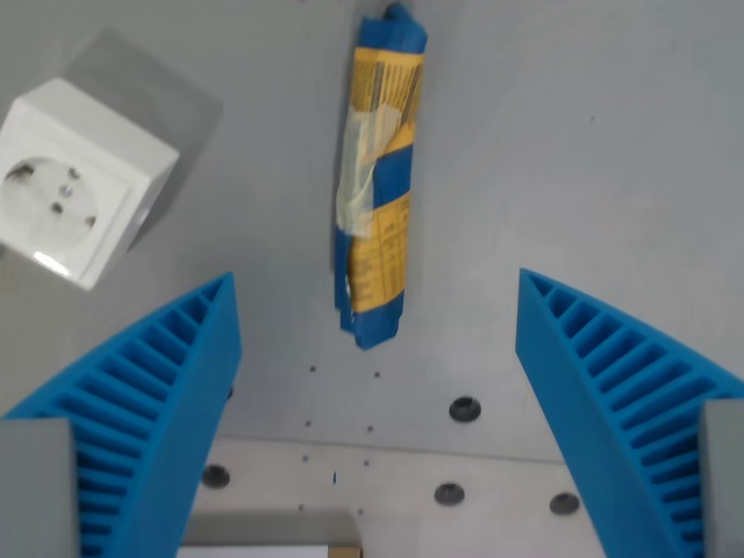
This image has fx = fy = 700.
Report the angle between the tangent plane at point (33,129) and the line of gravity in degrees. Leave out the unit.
85
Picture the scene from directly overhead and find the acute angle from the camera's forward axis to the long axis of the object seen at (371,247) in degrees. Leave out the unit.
3
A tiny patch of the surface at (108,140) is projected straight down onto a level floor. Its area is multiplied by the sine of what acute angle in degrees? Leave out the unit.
1
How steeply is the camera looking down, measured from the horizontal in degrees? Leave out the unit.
66
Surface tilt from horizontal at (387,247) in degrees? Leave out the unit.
45
